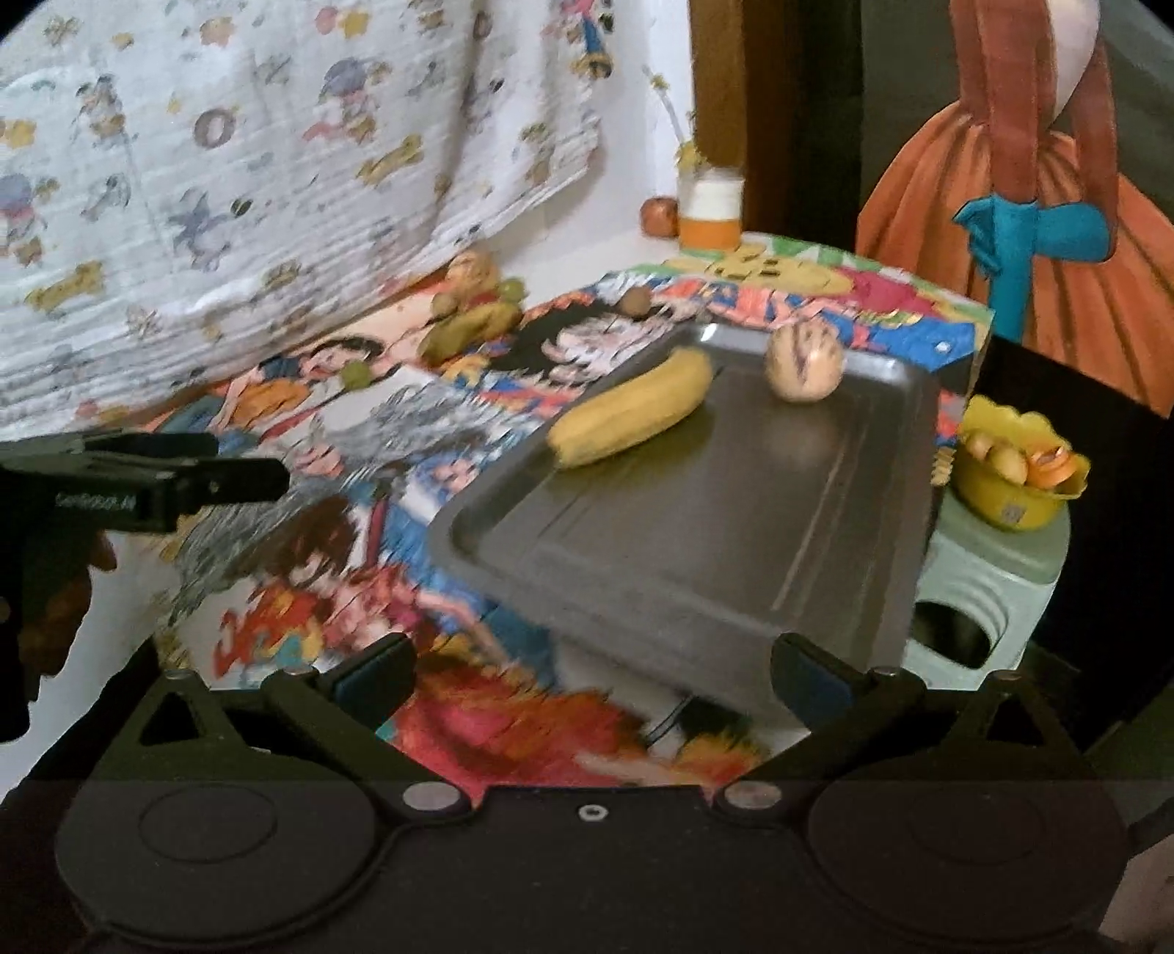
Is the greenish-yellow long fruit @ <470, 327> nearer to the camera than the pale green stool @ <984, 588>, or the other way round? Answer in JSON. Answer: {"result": "greenish-yellow long fruit"}
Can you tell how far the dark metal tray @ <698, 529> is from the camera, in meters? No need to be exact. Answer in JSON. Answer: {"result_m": 0.25}
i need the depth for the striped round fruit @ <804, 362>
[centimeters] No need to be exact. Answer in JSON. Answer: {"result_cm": 30}
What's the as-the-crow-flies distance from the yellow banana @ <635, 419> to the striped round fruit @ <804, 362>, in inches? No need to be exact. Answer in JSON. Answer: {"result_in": 4}
